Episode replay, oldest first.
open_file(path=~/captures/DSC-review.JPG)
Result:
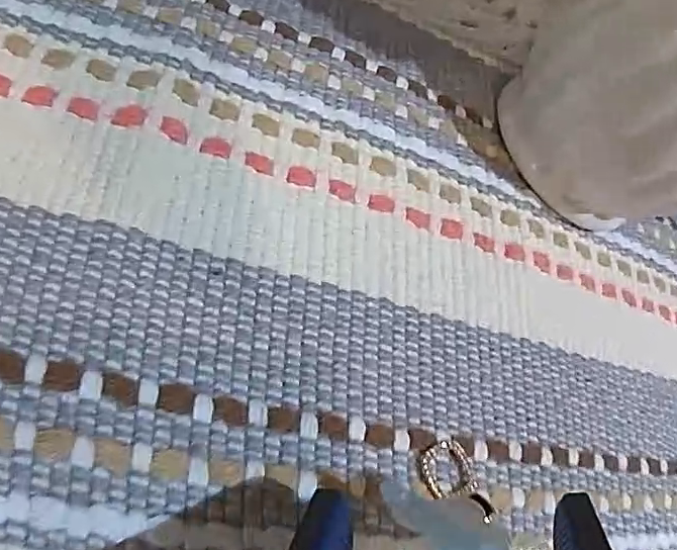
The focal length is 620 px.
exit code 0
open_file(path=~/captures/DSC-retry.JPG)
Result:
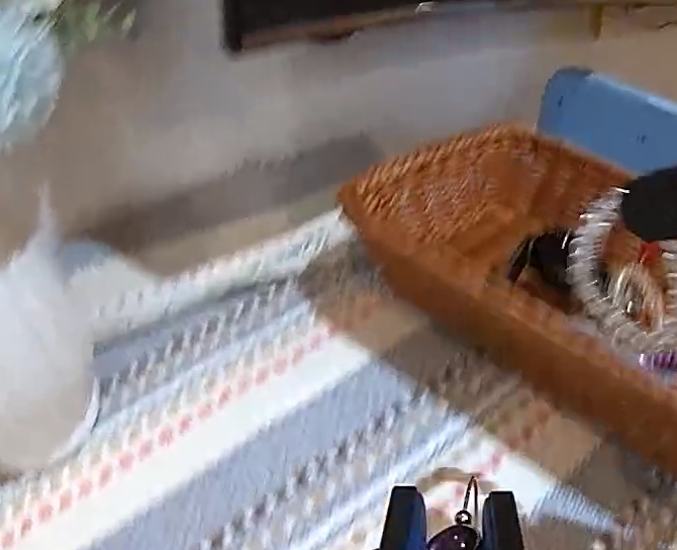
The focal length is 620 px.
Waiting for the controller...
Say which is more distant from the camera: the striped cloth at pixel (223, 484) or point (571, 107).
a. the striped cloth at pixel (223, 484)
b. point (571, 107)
b. point (571, 107)
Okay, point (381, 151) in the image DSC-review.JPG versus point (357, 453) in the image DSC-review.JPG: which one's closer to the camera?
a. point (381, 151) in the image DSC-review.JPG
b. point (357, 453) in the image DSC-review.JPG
b. point (357, 453) in the image DSC-review.JPG
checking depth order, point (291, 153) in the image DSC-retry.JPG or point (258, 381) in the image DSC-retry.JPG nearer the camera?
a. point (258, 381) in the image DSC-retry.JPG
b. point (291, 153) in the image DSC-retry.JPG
a. point (258, 381) in the image DSC-retry.JPG
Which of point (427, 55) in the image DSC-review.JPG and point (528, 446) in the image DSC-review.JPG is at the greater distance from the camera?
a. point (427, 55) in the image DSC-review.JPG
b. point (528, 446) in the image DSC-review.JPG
a. point (427, 55) in the image DSC-review.JPG
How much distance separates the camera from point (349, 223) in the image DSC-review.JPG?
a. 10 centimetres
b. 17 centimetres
b. 17 centimetres
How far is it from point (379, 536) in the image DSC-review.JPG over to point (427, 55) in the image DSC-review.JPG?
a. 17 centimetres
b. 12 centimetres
a. 17 centimetres
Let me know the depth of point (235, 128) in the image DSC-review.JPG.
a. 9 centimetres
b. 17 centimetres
b. 17 centimetres
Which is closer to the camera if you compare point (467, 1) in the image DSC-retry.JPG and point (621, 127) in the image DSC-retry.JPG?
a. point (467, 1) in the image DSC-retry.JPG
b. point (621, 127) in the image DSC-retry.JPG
a. point (467, 1) in the image DSC-retry.JPG
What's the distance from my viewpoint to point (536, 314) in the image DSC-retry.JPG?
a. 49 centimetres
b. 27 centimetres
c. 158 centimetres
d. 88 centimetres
b. 27 centimetres
